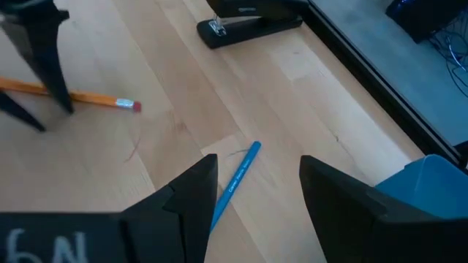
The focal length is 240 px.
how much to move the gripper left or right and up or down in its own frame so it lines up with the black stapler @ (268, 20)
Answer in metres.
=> 0.034 metres to the right, then 0.082 metres up.
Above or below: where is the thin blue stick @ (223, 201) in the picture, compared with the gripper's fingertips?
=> Below.
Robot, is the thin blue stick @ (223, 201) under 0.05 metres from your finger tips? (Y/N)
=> N.
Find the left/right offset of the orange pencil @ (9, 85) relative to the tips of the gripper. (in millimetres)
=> 193 millimetres to the left.
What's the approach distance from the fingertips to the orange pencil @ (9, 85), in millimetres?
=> Around 95 millimetres.
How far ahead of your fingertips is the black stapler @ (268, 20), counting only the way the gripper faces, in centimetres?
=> Around 24.1 centimetres.
